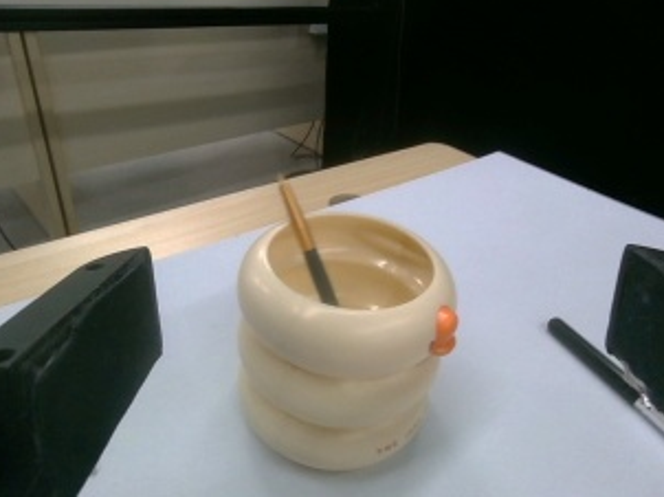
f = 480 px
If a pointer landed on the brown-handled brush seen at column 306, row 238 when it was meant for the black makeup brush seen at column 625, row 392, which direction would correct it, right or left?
right
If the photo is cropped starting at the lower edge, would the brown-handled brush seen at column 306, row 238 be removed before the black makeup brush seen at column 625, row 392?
no
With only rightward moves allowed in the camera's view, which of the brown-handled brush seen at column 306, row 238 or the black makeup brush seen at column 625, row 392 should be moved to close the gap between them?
the brown-handled brush
